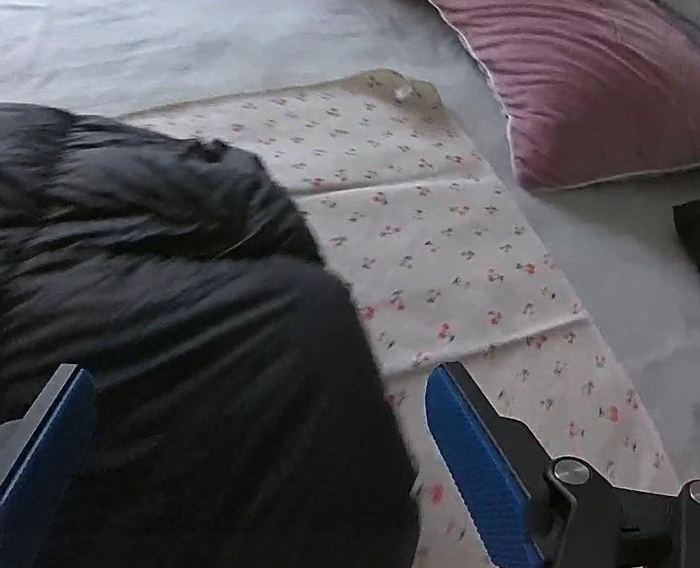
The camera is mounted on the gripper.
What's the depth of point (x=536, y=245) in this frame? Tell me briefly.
Close to 48.9 cm.
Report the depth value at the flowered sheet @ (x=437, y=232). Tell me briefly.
The flowered sheet @ (x=437, y=232) sits about 48.1 cm away.
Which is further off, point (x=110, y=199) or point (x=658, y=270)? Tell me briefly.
That would be point (x=658, y=270).
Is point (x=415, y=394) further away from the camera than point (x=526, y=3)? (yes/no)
No.
